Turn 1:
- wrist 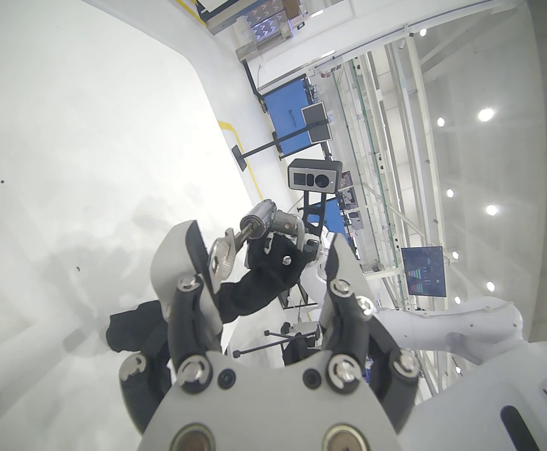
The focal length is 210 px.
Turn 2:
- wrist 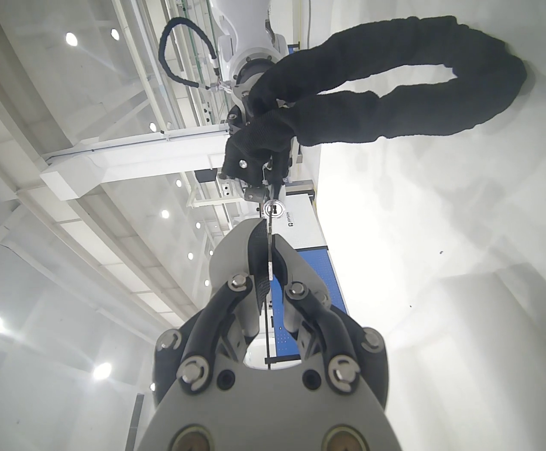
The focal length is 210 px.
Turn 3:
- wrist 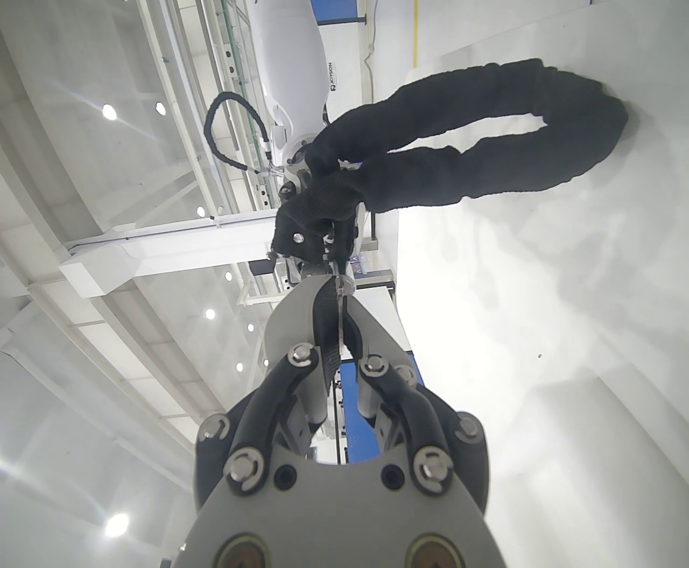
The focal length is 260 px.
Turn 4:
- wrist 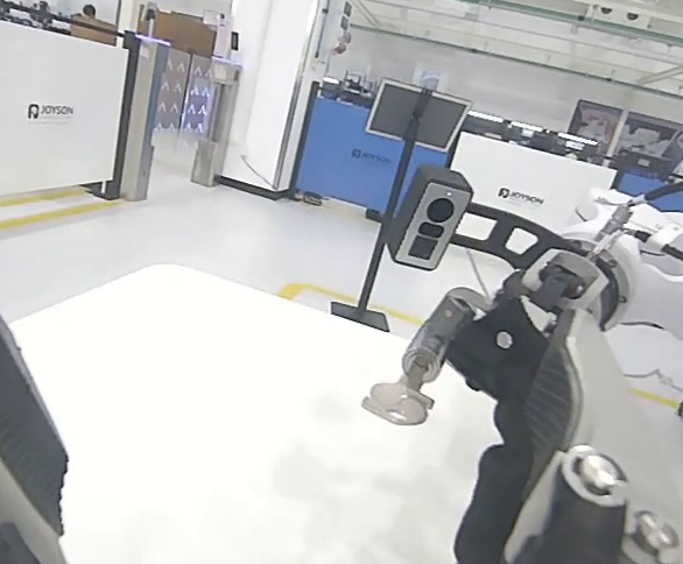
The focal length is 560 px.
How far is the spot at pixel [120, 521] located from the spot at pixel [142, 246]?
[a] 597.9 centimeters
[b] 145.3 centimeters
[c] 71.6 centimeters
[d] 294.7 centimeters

d

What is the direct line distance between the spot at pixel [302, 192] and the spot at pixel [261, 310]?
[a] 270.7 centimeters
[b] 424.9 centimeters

b

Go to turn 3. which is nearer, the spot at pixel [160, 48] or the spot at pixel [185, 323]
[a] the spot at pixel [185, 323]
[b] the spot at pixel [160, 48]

b

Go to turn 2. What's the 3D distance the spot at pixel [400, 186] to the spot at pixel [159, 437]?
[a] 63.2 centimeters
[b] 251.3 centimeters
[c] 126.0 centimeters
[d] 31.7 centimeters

d

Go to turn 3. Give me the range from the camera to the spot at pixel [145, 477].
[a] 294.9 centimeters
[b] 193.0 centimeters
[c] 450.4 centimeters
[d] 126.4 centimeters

c

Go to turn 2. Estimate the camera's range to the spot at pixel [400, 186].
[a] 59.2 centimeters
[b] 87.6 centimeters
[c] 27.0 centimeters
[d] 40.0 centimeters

c

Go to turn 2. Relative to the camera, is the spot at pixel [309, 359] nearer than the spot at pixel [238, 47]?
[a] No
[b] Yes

b

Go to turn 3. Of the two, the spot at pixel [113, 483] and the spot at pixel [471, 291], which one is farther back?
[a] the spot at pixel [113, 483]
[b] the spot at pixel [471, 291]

a

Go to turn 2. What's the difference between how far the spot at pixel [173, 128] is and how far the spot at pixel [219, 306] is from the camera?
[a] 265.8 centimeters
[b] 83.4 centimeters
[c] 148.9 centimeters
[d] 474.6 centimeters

d

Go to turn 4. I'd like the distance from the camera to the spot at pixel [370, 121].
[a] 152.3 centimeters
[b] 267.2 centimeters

b

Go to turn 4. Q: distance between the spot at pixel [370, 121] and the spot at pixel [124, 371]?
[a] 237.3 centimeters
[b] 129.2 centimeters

a

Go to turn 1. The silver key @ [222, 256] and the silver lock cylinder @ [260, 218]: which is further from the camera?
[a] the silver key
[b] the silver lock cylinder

b

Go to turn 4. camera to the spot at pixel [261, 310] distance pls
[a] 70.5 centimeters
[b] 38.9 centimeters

a

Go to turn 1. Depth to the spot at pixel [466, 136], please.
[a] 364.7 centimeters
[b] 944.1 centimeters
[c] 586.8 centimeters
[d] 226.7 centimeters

a

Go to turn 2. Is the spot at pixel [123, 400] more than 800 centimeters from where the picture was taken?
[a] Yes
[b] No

b

